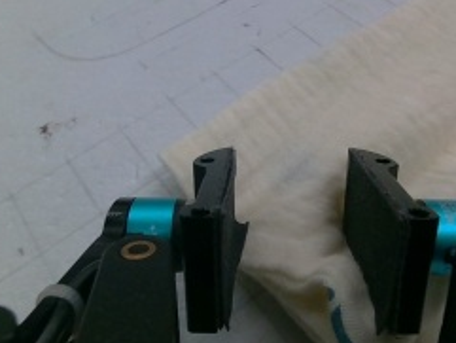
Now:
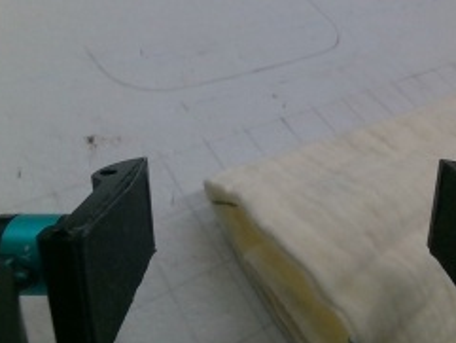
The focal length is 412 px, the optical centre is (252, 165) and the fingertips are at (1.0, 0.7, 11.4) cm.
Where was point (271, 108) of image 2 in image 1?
[243, 40]
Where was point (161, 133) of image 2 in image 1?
[120, 102]
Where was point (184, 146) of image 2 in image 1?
[146, 110]
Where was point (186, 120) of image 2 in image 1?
[146, 80]
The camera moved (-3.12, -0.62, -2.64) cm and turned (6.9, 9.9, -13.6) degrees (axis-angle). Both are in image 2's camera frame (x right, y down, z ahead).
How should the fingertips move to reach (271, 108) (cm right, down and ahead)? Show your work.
Match in image 1: (243, 40)
Lens distortion: small
Without the rotation = (243, 40) rotated by (-6.9, -9.9, 13.6) degrees = (196, 84)
Parallax in x = 196 - 271 = -75 px
Pixels from centre = 196 - 252 = -56 px
Depth = (focal length · move right - pixels from centre · move ahead) / parallax = (412 · (-3.12) - (-56) · (-2.64)) / (-75) = (-1285.44 - 147.84) / (-75) = -1433.28 / (-75) = 19.1 cm
Right of the camera = (x - centre x) · depth / focal length = (271 - 252) · 19.1 / 412 = 0.9 cm
Down from the camera = (y - centre y) · depth / focal length = (108 - 165) · 19.1 / 412 = -2.6 cm
From the fingertips = (right, down, depth) - fingertips = (0.9, -2.6, 19.1) - (1.0, 0.7, 11.4) = (-0.1, -3.3, 7.7) cm
Would the fingertips close on that exact spot? no
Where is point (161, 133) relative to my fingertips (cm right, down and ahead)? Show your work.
Match in image 1: (120, 102)
Lens distortion: small
Without the rotation = (120, 102) rotated by (-6.9, -9.9, 13.6) degrees = (54, 110)
Parallax in x = 54 - 161 = -107 px
Pixels from centre = 54 - 252 = -198 px
Depth = (focal length · move right - pixels from centre · move ahead) / parallax = (412 · (-3.12) - (-198) · (-2.64)) / (-107) = (-1285.44 - 522.72) / (-107) = -1808.16 / (-107) = 16.9 cm
Right of the camera = (x - centre x) · depth / focal length = (161 - 252) · 16.9 / 412 = -3.7 cm
Down from the camera = (y - centre y) · depth / focal length = (133 - 165) · 16.9 / 412 = -1.3 cm
From the fingertips = (right, down, depth) - fingertips = (-3.7, -1.3, 16.9) - (1.0, 0.7, 11.4) = (-4.7, -2.0, 5.5) cm
Would the fingertips close on that exact spot? no
